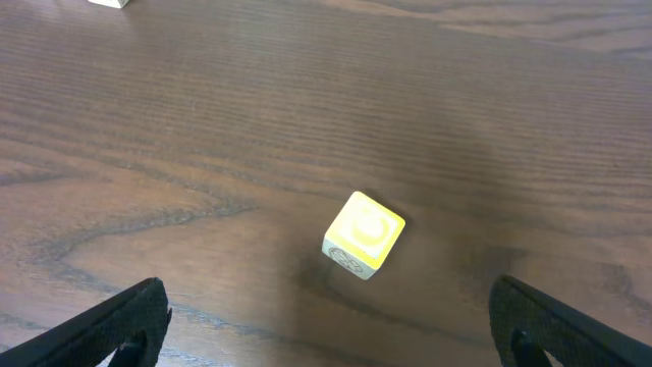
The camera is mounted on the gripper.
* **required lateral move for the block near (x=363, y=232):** right
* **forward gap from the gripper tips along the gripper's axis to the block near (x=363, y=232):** 6 centimeters
